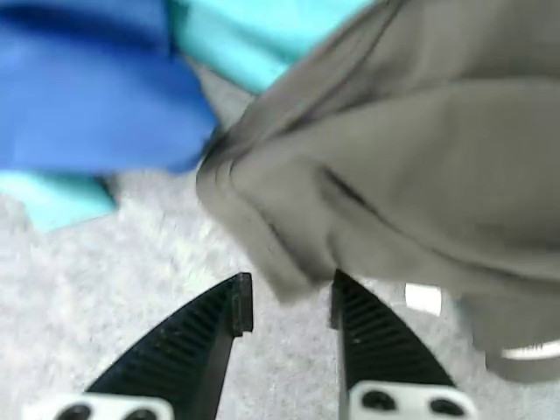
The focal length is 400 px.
nearer of the spot at <204, 374> and the spot at <141, 53> = the spot at <204, 374>
the spot at <355, 24>-the spot at <94, 297> closer to camera = the spot at <355, 24>
camera-to-blue shirt at <88, 87> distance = 0.110 m
the spot at <159, 307> depth (from camera) = 0.209 m
